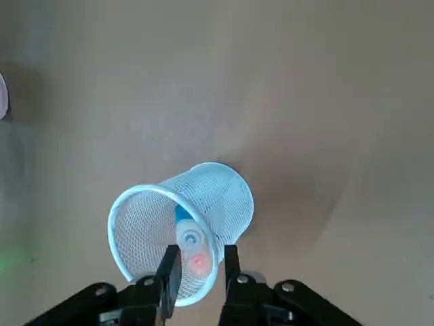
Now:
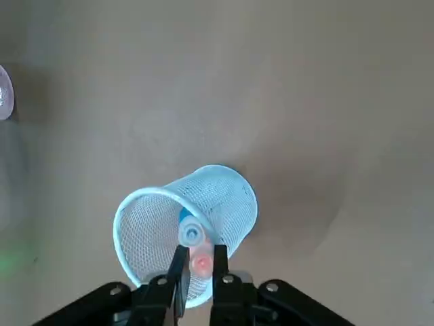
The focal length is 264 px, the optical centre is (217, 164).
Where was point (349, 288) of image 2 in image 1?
[346, 285]
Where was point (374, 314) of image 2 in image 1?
[371, 310]
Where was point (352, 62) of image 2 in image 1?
[347, 58]
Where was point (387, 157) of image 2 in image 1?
[382, 153]
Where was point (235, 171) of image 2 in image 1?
[231, 169]
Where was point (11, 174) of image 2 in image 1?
[8, 174]
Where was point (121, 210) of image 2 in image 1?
[115, 208]
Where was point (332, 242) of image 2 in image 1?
[328, 239]
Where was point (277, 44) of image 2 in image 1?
[271, 40]
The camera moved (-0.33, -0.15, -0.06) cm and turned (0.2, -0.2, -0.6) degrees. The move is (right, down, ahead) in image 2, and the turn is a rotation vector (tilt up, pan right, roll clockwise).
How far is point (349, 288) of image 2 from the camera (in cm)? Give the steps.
In image 1: (346, 285)
Lens distortion: small
With the camera's turn undone = (346, 285) rotated by (-0.2, 0.2, 0.6) degrees = (346, 288)
Parallax in x = 346 − 349 = -3 px, too small to triangulate
Estimated depth ≈ 23.1 cm
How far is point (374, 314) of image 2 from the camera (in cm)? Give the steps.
In image 1: (371, 310)
Lens distortion: small
With the camera's turn undone = (371, 310) rotated by (-0.2, 0.2, 0.6) degrees = (371, 313)
Parallax in x = 371 − 374 = -3 px, too small to triangulate
Estimated depth ≈ 22.7 cm
